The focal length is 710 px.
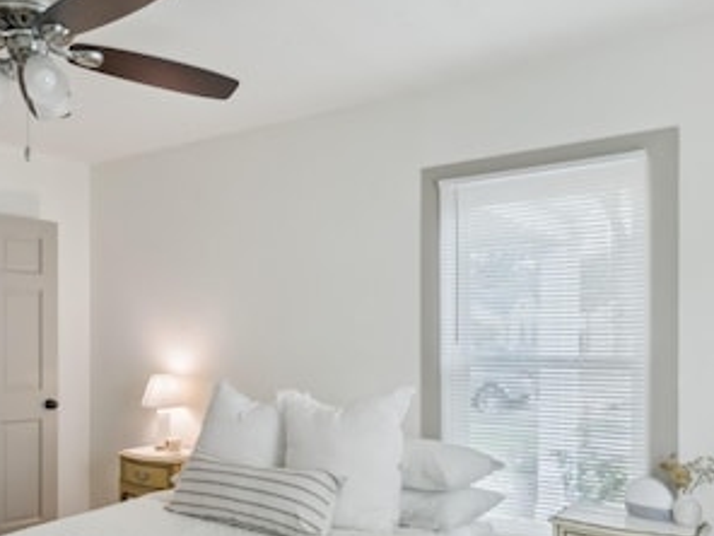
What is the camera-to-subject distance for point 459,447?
9.70ft

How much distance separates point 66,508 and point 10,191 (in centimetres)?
208

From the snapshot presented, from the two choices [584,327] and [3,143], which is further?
[3,143]

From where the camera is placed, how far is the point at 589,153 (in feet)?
10.0

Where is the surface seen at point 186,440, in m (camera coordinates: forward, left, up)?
(4.10, 1.02, -1.04)

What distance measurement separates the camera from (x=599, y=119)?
10.0 ft

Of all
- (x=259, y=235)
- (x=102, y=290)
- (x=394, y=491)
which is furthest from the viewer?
(x=102, y=290)

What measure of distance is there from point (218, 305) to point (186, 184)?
2.60ft

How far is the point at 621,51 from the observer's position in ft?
9.98

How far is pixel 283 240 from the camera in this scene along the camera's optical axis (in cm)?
386

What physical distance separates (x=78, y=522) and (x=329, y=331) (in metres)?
1.54

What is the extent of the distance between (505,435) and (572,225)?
3.13 ft

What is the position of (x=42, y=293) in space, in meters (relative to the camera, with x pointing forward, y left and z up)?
(4.42, 2.04, -0.17)

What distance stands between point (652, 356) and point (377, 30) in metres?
1.65

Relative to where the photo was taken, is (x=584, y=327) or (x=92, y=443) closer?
(x=584, y=327)

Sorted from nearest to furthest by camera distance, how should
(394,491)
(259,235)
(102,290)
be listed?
(394,491)
(259,235)
(102,290)

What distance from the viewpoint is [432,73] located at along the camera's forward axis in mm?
3312

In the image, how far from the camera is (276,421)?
302cm

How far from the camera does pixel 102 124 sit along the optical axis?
3906 millimetres

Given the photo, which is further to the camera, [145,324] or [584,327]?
[145,324]

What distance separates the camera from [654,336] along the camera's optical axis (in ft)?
9.33

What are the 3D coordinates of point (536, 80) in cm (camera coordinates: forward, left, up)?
(321, -76, 79)

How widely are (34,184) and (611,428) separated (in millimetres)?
3681
